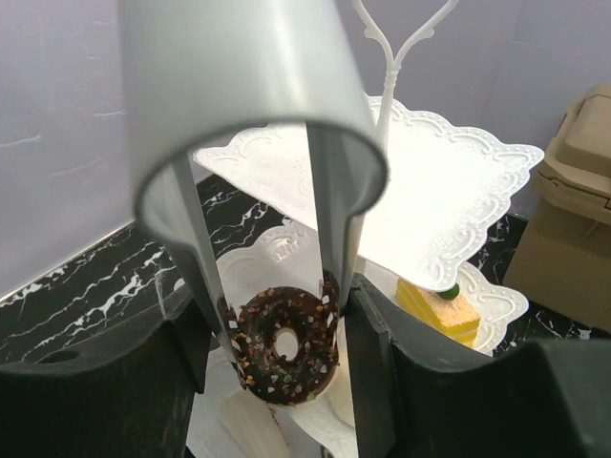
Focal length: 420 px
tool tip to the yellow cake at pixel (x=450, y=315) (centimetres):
16
